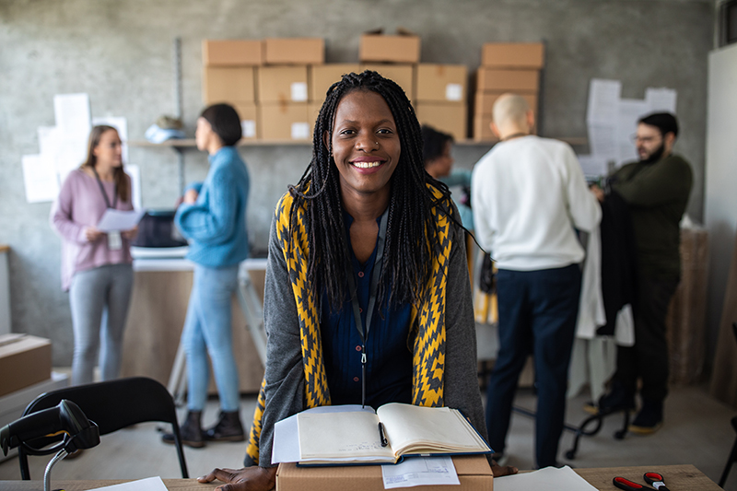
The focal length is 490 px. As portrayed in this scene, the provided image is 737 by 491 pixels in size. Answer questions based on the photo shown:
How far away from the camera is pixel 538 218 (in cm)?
202

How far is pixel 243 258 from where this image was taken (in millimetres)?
2500

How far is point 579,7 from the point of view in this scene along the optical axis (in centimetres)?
374

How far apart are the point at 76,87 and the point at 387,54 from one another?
227 centimetres

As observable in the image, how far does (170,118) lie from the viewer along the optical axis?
3.40 m

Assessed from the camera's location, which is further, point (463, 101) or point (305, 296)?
point (463, 101)

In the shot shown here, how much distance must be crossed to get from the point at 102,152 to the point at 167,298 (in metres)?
0.91

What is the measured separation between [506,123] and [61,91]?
10.5 feet

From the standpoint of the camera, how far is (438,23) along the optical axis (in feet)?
12.1

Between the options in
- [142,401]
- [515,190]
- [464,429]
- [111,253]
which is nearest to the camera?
[464,429]

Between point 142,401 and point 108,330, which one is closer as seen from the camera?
point 142,401

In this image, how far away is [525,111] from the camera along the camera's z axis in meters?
2.14

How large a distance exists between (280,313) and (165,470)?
1.62 metres

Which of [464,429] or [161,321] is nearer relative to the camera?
[464,429]

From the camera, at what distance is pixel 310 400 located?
108cm

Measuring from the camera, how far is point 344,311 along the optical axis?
3.75 ft

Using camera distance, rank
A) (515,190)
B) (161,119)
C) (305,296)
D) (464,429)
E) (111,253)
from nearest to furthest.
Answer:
(464,429) < (305,296) < (515,190) < (111,253) < (161,119)

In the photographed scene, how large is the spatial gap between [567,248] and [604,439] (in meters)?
1.19

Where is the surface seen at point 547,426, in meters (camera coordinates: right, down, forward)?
(0.74, 0.75, 2.04)

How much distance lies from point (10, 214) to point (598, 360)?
4013 millimetres

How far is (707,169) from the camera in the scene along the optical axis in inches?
149

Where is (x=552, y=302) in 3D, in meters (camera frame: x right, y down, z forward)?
(0.75, 0.23, 2.01)

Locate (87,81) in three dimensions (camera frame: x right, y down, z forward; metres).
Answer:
(-2.04, -1.19, 3.59)
